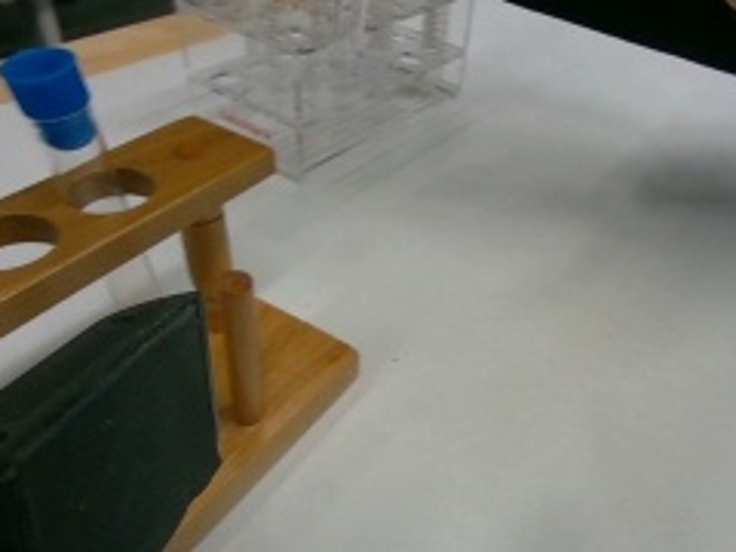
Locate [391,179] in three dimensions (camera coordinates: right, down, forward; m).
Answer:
(0.014, -0.052, 0.364)

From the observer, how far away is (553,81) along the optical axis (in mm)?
476

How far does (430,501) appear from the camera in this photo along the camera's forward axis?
0.701ft

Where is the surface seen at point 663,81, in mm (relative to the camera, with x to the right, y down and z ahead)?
(229, -152, 491)

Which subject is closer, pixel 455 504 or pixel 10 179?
pixel 455 504

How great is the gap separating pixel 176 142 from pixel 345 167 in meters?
0.17

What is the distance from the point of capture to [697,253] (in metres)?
0.32

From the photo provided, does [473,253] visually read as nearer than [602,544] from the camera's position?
No

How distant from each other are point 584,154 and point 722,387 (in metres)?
0.19

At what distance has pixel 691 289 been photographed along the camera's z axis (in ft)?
0.98

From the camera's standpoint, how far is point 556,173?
1.236ft

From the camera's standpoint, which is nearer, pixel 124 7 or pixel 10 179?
pixel 10 179

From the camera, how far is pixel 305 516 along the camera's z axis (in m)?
0.21

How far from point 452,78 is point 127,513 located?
0.43m

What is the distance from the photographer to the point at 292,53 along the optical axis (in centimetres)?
31.7

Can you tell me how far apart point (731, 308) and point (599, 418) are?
103 mm

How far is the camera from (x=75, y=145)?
175mm

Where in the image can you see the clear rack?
(329, 56)
